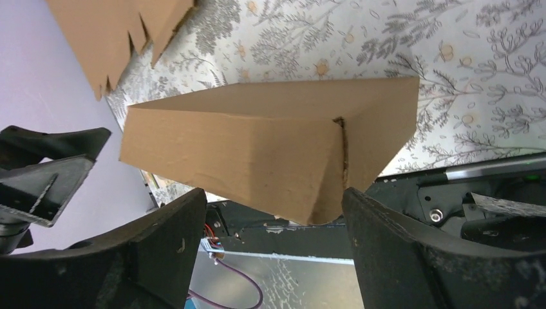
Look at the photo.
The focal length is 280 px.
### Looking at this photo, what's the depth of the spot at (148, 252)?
8.2 cm

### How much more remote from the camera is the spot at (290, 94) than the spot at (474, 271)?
21.1 cm

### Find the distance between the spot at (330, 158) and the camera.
15.2 cm

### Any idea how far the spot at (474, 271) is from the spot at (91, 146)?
41.0 cm

